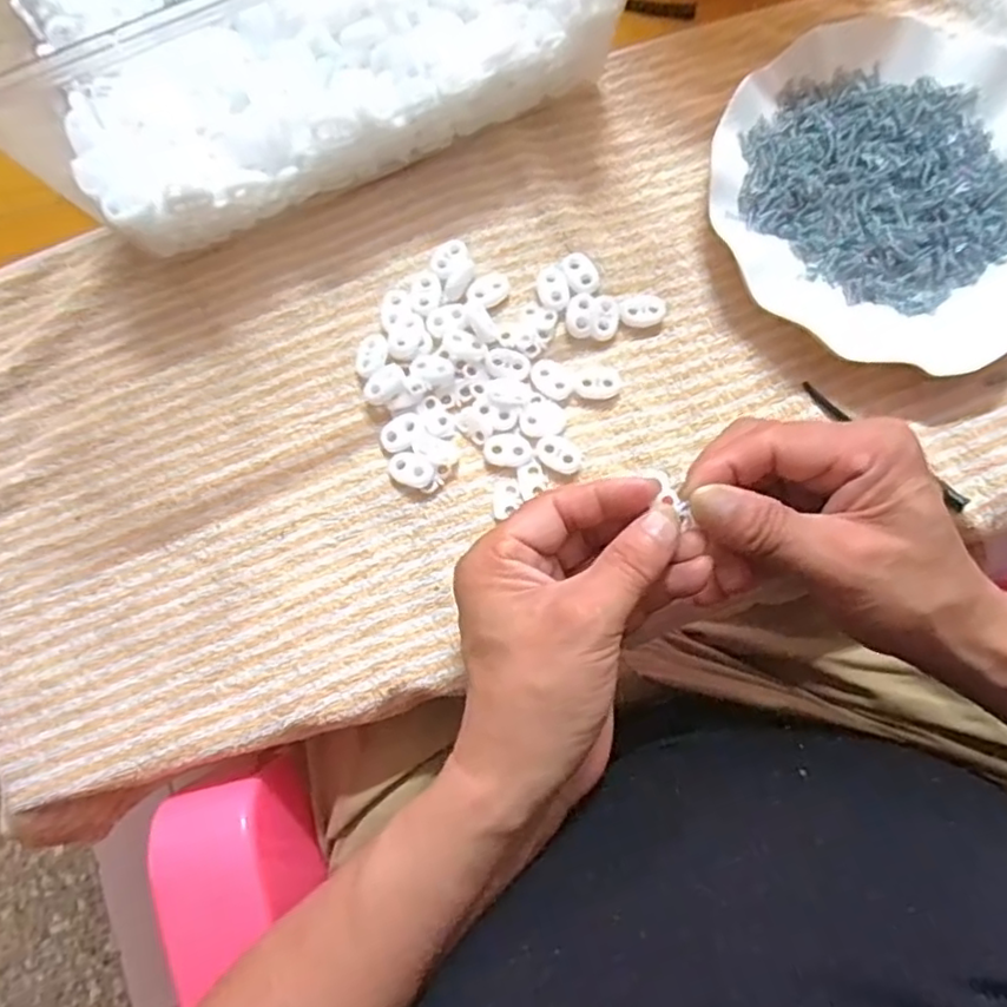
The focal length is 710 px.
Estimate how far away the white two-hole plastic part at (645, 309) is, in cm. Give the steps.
Edge pixels: (618, 311), (666, 311)
Actual size ≈ 2.4 cm
Size in pixels = 666 - 618 = 48 px
Distance = focal length × actual size / size in pixels = 710 × 2.4 / 48 = 35.5 cm
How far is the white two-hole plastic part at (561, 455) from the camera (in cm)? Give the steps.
Edge pixels: (536, 455), (582, 455)
Actual size ≈ 2.2 cm
Size in pixels = 582 - 536 = 46 px
Distance = focal length × actual size / size in pixels = 710 × 2.2 / 46 = 34.0 cm
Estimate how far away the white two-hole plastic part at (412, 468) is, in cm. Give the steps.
Edge pixels: (388, 470), (436, 470)
Actual size ≈ 2.3 cm
Size in pixels = 436 - 388 = 48 px
Distance = focal length × actual size / size in pixels = 710 × 2.3 / 48 = 34.0 cm
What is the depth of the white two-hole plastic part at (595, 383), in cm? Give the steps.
Edge pixels: (574, 384), (622, 384)
Actual size ≈ 2.4 cm
Size in pixels = 622 - 574 = 48 px
Distance = focal length × actual size / size in pixels = 710 × 2.4 / 48 = 35.5 cm
